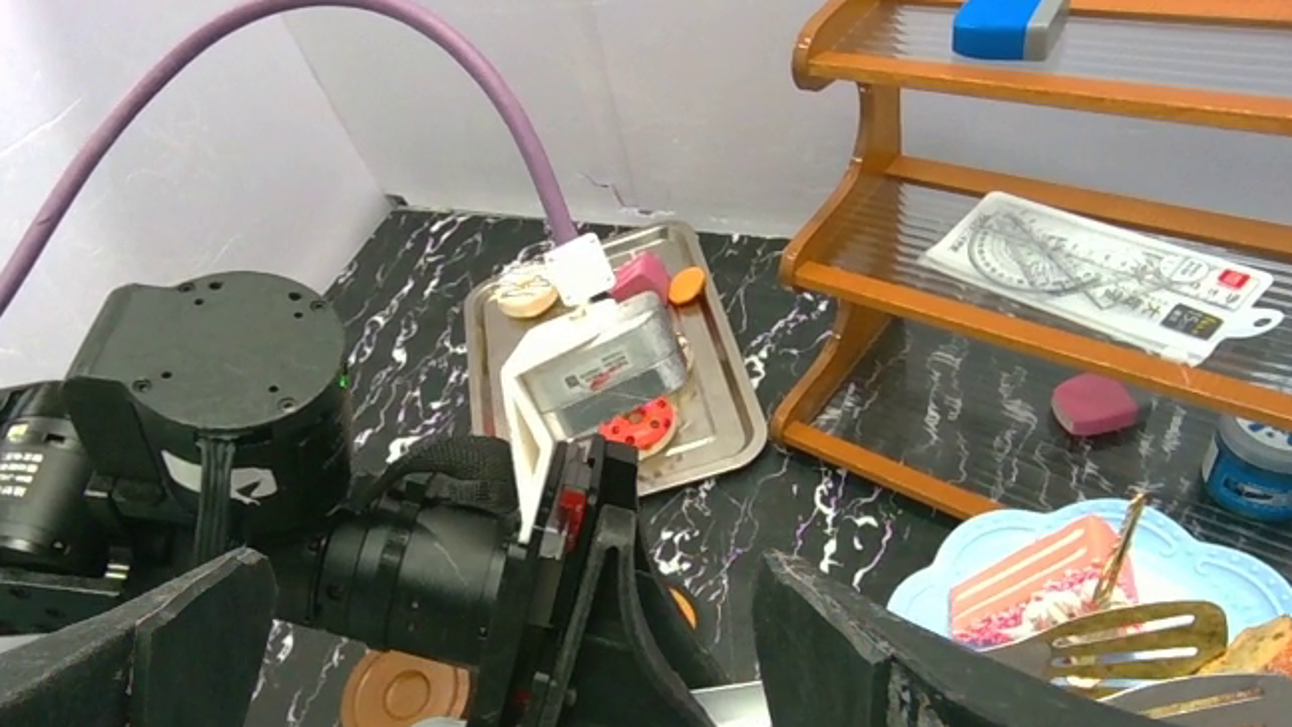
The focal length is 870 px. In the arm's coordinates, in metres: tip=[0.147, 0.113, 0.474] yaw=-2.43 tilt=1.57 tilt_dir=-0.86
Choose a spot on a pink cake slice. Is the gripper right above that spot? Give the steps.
Pink cake slice: pixel (1026, 592)
Spot straight below the gripper: below the picture
Offset right in the picture ≈ 0.134 m
Offset up in the picture ≈ 0.100 m
Picture right, in the arm's axes = (cos(yaw), sin(yaw)) = (cos(-2.43), sin(-2.43)) = (-0.757, -0.653)
Picture up, in the arm's axes = (-sin(yaw), cos(yaw)) = (0.653, -0.757)
Move = offset right · picture right + offset up · picture up = 0.134 · (-0.757, -0.653) + 0.100 · (0.653, -0.757) = (-0.036, -0.163) m
Target = tip + move = (0.147, 0.113) + (-0.036, -0.163) = (0.111, -0.050) m
Distance to move = √((-0.036)² + (-0.163)²) = 0.167 m
Lined up (within 0.02 m)? 0.167 ≥ 0.02, so no
